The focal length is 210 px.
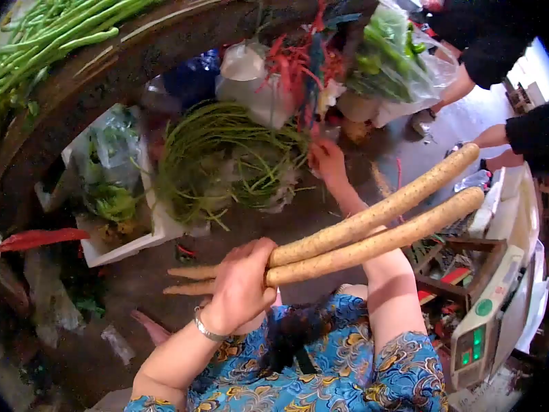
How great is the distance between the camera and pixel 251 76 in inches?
9.63

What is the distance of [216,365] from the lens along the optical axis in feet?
0.85

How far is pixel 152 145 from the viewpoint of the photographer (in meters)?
0.53

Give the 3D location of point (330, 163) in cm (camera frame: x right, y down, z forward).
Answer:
(12.7, -9.6, 45.6)

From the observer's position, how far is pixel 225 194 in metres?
0.68

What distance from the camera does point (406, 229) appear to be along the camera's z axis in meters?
0.20

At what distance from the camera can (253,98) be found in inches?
20.33

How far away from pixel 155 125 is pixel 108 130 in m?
0.16

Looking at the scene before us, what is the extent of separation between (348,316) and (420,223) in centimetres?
23.9

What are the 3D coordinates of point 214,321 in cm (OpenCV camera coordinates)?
(-7.6, 15.0, 23.6)

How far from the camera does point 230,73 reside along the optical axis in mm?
234

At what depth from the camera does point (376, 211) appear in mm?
203

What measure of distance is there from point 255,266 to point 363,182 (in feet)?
2.42

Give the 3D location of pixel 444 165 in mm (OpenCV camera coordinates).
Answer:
(179, -42, 164)

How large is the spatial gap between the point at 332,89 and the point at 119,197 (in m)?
0.65

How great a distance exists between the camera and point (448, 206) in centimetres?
17.4
